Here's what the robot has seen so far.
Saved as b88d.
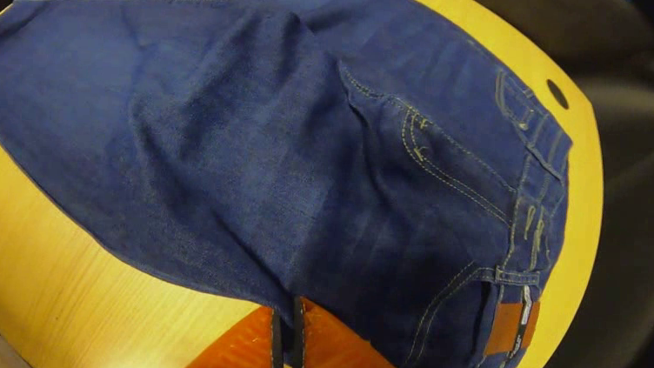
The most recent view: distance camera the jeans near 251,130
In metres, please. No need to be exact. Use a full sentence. The jeans near 251,130 have a depth from the camera of 0.15 m.
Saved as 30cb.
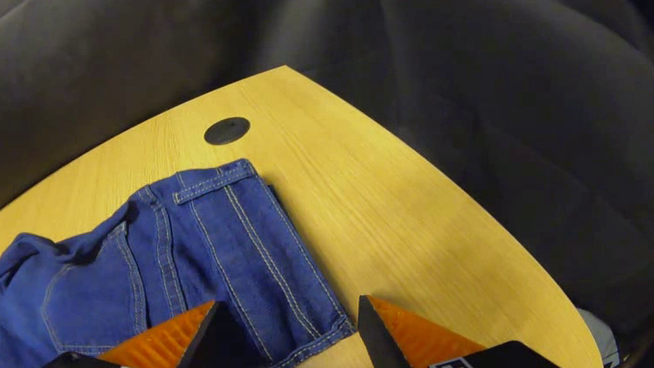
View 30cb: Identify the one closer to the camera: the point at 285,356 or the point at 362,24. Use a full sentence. The point at 285,356 and the point at 362,24 differ in depth, and the closer of them is the point at 285,356.
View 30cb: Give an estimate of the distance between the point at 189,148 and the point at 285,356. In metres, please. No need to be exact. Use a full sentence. The point at 285,356 lies at a distance from the point at 189,148 of about 0.27 m.
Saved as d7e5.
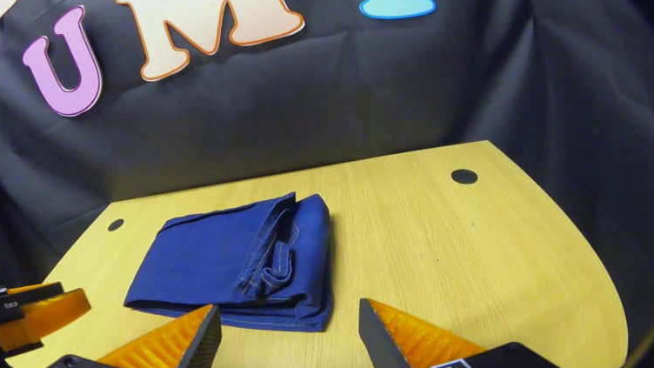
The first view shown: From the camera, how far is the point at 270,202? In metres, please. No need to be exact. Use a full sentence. The point at 270,202 sits 0.15 m from the camera.
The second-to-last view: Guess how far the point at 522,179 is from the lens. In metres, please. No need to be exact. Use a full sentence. The point at 522,179 appears at a camera distance of 0.45 m.
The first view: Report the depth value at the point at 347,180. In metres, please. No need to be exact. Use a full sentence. The point at 347,180 sits 0.16 m from the camera.
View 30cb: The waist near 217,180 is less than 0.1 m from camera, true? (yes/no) no
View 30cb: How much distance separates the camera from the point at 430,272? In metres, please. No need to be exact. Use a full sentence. The range from the camera to the point at 430,272 is 0.17 m.
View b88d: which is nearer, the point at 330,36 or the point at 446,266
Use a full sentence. Of the point at 446,266 and the point at 330,36, the one nearer the lens is the point at 446,266.
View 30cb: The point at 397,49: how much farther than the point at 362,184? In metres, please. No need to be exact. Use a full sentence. The depth offset of the point at 397,49 relative to the point at 362,184 is 0.30 m.
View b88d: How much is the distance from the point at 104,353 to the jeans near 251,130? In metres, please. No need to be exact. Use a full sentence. The Euclidean distance from the point at 104,353 to the jeans near 251,130 measures 0.20 m.
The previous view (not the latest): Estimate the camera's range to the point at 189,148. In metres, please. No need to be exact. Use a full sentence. The point at 189,148 appears at a camera distance of 0.29 m.
